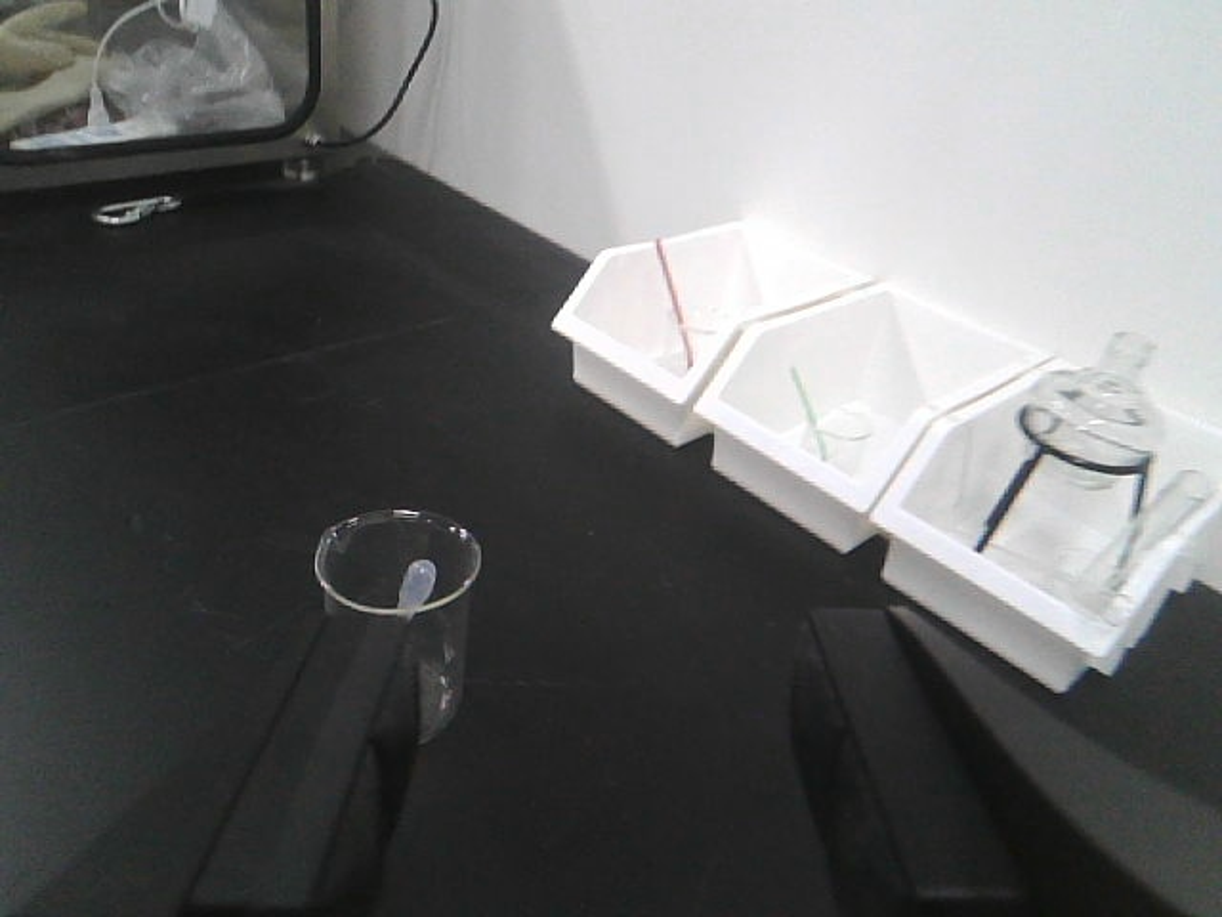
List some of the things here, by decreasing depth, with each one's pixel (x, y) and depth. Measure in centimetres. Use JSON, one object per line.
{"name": "clear plastic bag", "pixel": [212, 81], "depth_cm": 108.8}
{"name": "white plastic bin", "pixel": [648, 325], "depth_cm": 84.2}
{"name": "white plastic bin", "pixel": [814, 411], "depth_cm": 78.4}
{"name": "clear plastic tube", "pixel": [1106, 577], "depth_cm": 57.6}
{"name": "clear glass flask", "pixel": [1100, 415], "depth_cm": 57.1}
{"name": "white plastic bin", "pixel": [1014, 598], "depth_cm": 56.5}
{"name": "clear glass beaker", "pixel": [361, 562], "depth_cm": 48.3}

